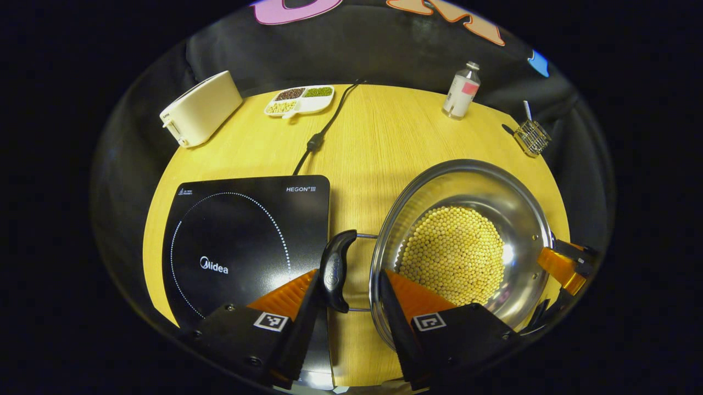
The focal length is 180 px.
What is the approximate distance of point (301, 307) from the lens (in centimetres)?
8.4

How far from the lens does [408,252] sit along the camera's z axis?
182mm

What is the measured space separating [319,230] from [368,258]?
7.5 centimetres

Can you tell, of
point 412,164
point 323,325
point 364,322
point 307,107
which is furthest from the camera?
point 307,107

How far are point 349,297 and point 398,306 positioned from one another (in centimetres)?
11.3

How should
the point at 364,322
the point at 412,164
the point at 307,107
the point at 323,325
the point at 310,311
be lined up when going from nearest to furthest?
the point at 310,311, the point at 323,325, the point at 364,322, the point at 412,164, the point at 307,107

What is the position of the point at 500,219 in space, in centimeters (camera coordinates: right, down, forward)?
(21.2, 3.3, 18.4)

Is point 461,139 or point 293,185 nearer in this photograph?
point 293,185

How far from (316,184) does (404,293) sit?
0.153 m

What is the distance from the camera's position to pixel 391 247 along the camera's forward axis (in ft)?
0.564

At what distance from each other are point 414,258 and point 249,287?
18.3cm

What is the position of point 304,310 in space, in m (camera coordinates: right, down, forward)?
(-0.028, 0.075, 0.081)

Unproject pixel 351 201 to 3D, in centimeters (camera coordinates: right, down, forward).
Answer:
(0.0, 0.4, 23.5)

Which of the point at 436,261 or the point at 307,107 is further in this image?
the point at 307,107

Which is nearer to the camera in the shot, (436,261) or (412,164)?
(436,261)

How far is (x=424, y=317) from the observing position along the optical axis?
0.208 ft

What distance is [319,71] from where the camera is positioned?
1.231 feet

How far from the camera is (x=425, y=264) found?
174mm

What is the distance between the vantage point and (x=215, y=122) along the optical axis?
307mm

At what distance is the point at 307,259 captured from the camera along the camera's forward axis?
0.156m

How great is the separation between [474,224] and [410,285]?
0.152 m

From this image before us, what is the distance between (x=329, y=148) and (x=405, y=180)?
0.136 meters

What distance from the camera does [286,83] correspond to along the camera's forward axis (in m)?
0.411
